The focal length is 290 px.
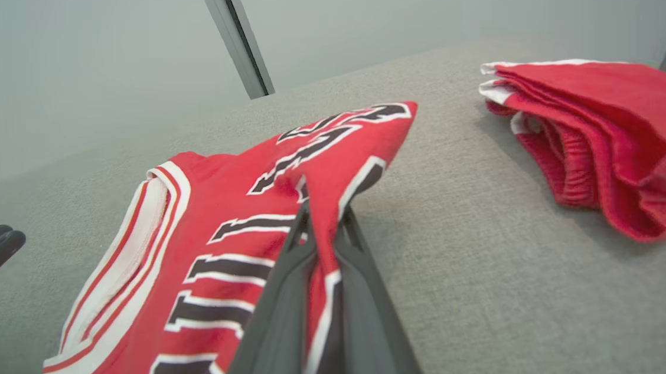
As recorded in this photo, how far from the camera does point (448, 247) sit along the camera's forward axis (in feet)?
0.545

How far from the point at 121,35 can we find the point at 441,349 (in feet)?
2.584

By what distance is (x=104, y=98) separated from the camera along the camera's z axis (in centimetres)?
67.2

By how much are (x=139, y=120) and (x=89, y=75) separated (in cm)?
13.5

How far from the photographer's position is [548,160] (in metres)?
0.188

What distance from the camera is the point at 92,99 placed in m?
0.671

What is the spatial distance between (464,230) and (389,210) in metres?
0.046

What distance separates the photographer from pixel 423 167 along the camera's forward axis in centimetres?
21.6

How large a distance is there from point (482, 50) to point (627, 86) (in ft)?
0.720

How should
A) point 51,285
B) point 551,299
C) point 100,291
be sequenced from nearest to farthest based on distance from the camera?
point 551,299 < point 100,291 < point 51,285

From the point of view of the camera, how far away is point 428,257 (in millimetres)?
164

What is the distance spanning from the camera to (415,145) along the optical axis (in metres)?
0.234

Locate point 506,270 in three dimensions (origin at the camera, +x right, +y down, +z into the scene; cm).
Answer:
(9.0, 4.3, 15.0)

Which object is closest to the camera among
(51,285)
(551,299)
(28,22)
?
(551,299)

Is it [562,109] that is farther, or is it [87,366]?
[562,109]

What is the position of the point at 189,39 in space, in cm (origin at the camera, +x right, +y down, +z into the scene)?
(-30.9, -31.7, 61.3)

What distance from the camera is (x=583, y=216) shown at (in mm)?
161

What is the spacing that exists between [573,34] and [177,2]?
0.851 meters

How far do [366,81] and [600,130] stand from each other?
247mm

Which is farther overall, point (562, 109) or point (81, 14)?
point (81, 14)

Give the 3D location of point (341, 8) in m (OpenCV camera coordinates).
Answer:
(0.018, -0.371, 0.604)

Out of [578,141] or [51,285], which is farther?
[51,285]

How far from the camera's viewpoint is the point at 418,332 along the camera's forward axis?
14.0cm
